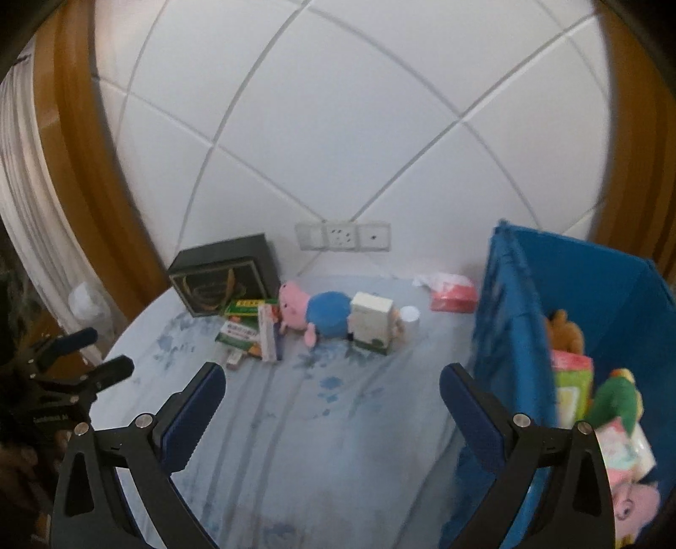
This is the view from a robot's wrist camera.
Q: distance between the spot at pixel column 499, row 278 and the spot at pixel column 277, row 329?
A: 23 cm B: 49 cm C: 11 cm D: 5 cm
B
Q: distance between the spot at pixel column 499, row 308 and the spot at pixel column 453, row 172?
A: 26 cm B: 37 cm
B
Q: distance between the spot at pixel column 518, row 191 and the spot at pixel column 312, row 297?
A: 253 cm B: 27 cm C: 56 cm D: 119 cm
C
How far does the spot at pixel column 277, row 329 lie from the point of view of this shot?
A: 43 cm B: 61 cm
B
Find the distance between the spot at pixel column 499, row 308 and the camera.
A: 40 cm B: 58 cm C: 28 cm
C
Can you see whether the spot at pixel column 453, row 172 or the spot at pixel column 499, row 278 is farther from the camera?
A: the spot at pixel column 499, row 278 B: the spot at pixel column 453, row 172
B
quick q: the spot at pixel column 312, row 297 under 100 cm from the cam?
A: Yes B: No
A
distance from camera to the spot at pixel column 518, row 191?
A: 48 cm B: 27 cm C: 85 cm
A
